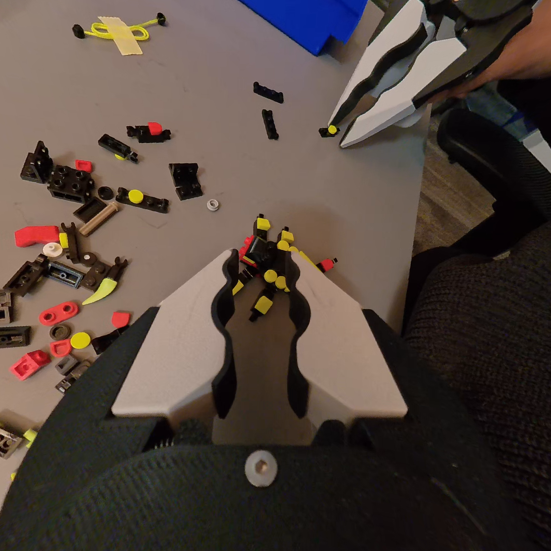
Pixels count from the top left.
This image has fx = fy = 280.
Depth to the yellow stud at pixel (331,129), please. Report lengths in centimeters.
around 26.5 cm
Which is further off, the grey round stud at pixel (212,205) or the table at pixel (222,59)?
the table
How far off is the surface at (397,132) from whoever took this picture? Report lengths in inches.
around 12.9 in
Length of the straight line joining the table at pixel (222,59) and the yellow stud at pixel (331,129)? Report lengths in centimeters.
around 11.3 cm
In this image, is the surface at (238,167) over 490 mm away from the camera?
no
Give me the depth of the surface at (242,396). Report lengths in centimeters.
around 15.7 cm
